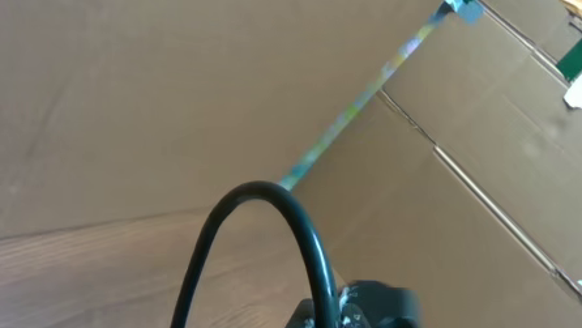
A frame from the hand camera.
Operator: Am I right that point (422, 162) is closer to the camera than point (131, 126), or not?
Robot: no
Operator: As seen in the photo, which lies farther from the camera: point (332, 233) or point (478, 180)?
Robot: point (332, 233)
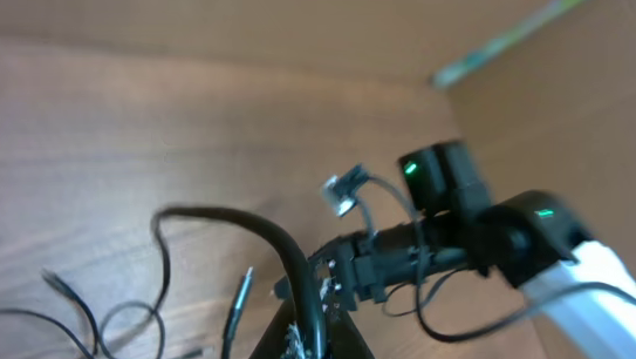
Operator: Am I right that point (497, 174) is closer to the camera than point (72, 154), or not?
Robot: no
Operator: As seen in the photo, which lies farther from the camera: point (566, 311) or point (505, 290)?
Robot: point (505, 290)
